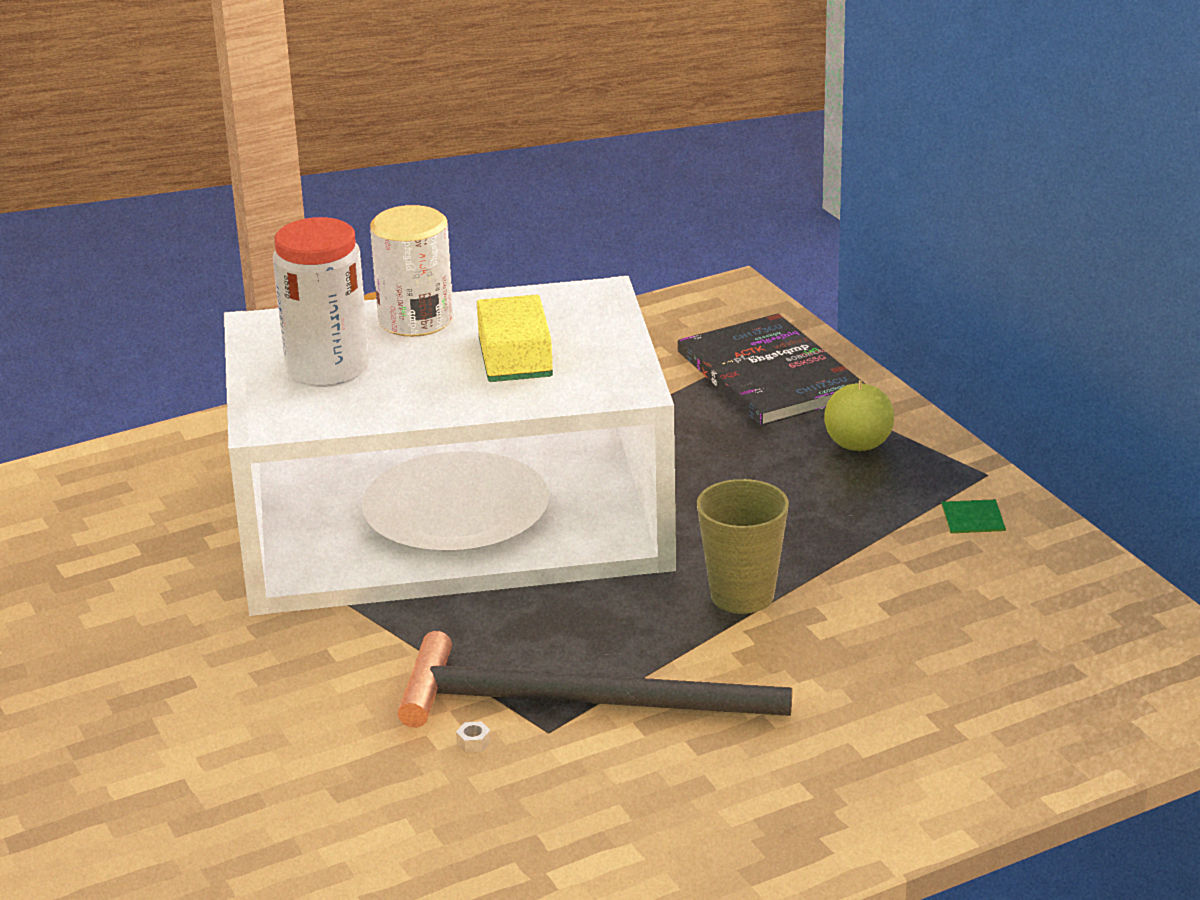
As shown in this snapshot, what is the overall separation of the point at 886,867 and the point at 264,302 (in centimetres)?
200.1

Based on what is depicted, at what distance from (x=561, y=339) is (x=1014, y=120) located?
22.40 inches

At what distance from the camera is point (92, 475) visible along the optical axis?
254.1 centimetres

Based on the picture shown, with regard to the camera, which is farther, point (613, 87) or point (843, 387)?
point (613, 87)

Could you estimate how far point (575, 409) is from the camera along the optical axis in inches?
88.97

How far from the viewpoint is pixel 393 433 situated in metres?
2.23

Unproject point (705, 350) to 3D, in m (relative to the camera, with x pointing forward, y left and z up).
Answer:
(2.702, -0.116, 0.110)

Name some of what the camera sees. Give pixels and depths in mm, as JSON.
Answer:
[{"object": "book", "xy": [767, 367], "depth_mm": 2665}, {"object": "plate", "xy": [455, 500], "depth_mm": 2434}]

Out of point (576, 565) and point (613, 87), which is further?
point (613, 87)

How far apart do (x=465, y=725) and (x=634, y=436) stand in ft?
1.36

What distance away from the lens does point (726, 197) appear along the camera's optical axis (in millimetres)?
5264

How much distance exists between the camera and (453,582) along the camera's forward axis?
7.626 ft

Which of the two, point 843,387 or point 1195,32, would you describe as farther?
point 843,387

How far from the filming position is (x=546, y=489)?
7.959 ft

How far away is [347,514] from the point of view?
7.956 feet

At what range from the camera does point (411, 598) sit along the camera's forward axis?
7.633 ft

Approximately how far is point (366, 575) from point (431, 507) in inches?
4.95

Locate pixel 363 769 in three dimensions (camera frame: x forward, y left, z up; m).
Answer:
(2.105, 0.203, -0.274)
